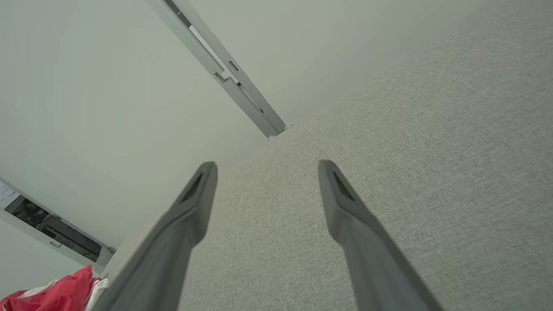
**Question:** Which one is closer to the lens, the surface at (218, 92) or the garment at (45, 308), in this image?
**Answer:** The garment at (45, 308).

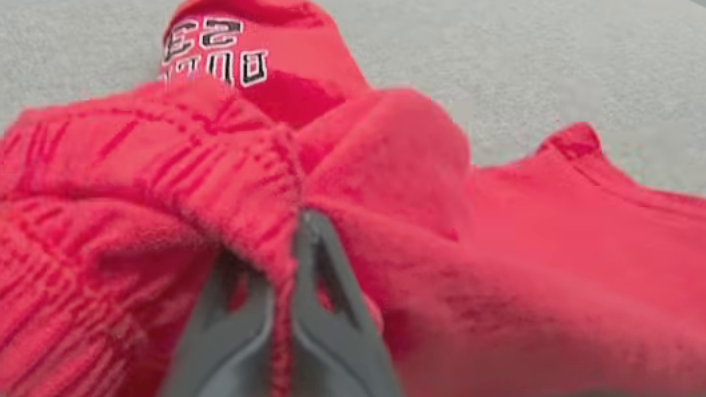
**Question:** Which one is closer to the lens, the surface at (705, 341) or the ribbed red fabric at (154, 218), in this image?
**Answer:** The ribbed red fabric at (154, 218).

